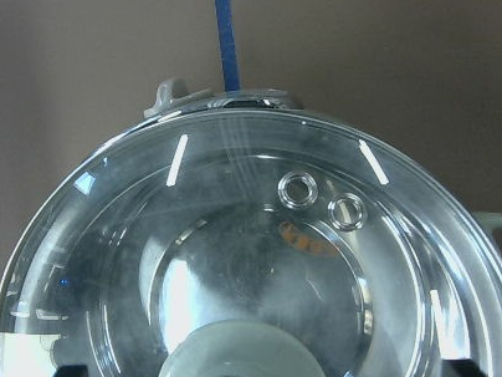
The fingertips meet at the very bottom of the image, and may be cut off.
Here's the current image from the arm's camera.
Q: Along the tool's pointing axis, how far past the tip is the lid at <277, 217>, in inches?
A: 5.2 inches ahead.
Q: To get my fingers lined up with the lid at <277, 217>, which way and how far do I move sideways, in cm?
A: Estimate: 1.8 centimetres to the right.
